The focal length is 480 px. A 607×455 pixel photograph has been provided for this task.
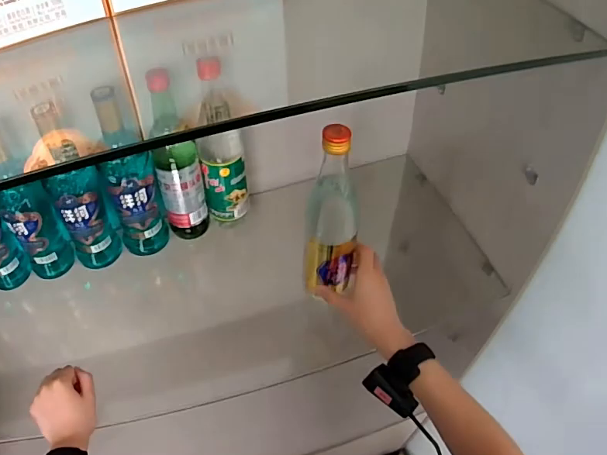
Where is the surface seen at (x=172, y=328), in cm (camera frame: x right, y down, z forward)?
(-25.0, 19.7, 88.8)

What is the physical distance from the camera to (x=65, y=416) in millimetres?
478

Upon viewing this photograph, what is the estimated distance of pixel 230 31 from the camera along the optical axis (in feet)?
1.462

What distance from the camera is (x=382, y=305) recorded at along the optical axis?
1.813ft

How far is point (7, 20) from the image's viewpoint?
338 millimetres

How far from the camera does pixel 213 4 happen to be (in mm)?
421

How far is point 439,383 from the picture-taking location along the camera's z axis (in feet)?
1.518

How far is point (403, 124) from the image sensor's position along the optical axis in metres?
0.887

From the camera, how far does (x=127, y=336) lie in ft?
2.837

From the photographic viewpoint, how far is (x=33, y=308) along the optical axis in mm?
715
